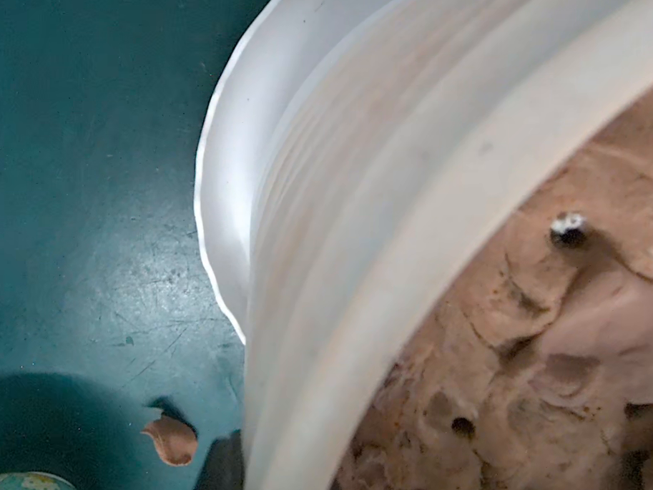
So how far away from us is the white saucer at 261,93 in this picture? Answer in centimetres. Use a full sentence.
The white saucer at 261,93 lies at roughly 20.1 centimetres from the camera.
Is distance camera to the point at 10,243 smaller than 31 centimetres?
Yes
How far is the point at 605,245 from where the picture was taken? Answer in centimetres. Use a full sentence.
The camera is separated from the point at 605,245 by 11.7 centimetres.
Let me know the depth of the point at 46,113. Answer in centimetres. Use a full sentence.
Relative to the camera, the point at 46,113 sits at a depth of 19.3 centimetres.
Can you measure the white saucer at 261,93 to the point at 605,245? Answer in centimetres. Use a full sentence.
The direct distance between the white saucer at 261,93 and the point at 605,245 works out to 13.8 centimetres.
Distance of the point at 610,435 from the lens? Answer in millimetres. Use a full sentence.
The point at 610,435 appears at a camera distance of 137 millimetres.
